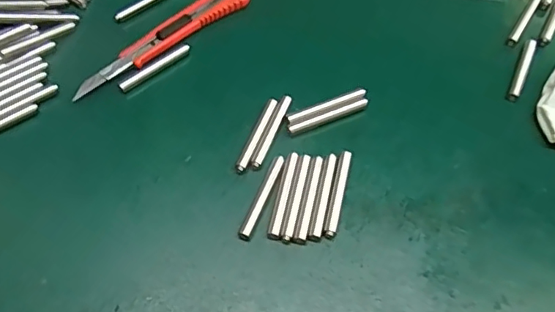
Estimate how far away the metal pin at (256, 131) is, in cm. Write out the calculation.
Edge pixels: (274, 98), (238, 172)
Actual size ~ 5.4 cm
Size in pixels = sqrt((274 - 238)**2 + (172 - 98)**2) = 82 px
Focal length ~ 540 px
Distance from the camera = focal length * actual size / size in pixels = 540 * 5.4 / 82 = 35.6 cm
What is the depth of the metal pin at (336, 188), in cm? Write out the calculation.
Edge pixels: (346, 150), (328, 237)
Actual size ~ 5.4 cm
Size in pixels = sqrt((346 - 328)**2 + (237 - 150)**2) = 89 px
Distance from the camera = focal length * actual size / size in pixels = 540 * 5.4 / 89 = 32.8 cm
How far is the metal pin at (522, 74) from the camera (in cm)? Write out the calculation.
Edge pixels: (532, 38), (511, 101)
Actual size ~ 4.7 cm
Size in pixels = sqrt((532 - 511)**2 + (101 - 38)**2) = 66 px
Distance from the camera = focal length * actual size / size in pixels = 540 * 4.7 / 66 = 38.5 cm
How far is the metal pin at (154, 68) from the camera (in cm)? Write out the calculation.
Edge pixels: (119, 88), (190, 46)
Actual size ~ 5.8 cm
Size in pixels = sqrt((190 - 119)**2 + (88 - 46)**2) = 82 px
Distance from the camera = focal length * actual size / size in pixels = 540 * 5.8 / 82 = 38.2 cm
